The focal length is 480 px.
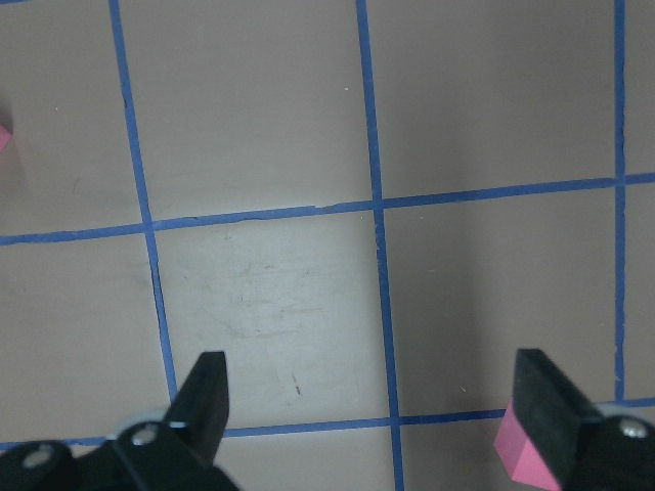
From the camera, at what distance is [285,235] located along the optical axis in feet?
1.620

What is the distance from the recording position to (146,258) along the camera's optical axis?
1.650 ft

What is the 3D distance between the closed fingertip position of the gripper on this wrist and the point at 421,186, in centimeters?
34.3

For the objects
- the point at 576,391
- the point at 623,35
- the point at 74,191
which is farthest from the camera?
the point at 74,191

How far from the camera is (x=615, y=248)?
0.483 metres

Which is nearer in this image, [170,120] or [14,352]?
[170,120]

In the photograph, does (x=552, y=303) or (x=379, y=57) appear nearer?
(x=379, y=57)

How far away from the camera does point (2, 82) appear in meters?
0.478

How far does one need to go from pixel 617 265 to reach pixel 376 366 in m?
0.269

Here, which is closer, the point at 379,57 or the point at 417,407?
the point at 379,57

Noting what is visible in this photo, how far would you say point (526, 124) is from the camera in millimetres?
467

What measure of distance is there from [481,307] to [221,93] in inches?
13.46

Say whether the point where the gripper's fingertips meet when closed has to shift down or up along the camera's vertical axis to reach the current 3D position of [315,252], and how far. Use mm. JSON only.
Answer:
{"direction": "up", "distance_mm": 30}

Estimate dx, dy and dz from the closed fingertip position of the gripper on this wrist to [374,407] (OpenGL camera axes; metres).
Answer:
(0.030, -0.140, -0.361)

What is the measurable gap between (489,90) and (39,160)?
1.504 ft

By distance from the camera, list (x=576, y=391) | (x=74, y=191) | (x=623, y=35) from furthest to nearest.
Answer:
(x=74, y=191), (x=623, y=35), (x=576, y=391)

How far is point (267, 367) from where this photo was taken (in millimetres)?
518

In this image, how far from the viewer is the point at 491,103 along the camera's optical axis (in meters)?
0.465

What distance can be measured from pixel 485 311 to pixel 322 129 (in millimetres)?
251

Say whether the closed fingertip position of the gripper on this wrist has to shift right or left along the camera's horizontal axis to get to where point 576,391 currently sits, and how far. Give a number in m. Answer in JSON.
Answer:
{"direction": "right", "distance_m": 0.047}

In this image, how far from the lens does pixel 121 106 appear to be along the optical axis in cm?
47.9

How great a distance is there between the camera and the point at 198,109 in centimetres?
47.6

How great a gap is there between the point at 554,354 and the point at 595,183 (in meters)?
0.181

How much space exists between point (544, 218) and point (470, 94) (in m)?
0.145

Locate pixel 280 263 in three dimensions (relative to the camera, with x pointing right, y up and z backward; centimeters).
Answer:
(-5.7, -2.1, -49.9)

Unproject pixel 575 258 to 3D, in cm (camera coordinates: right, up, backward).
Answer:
(24.4, -1.5, -48.7)

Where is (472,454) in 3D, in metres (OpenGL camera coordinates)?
(0.150, -0.232, -0.525)
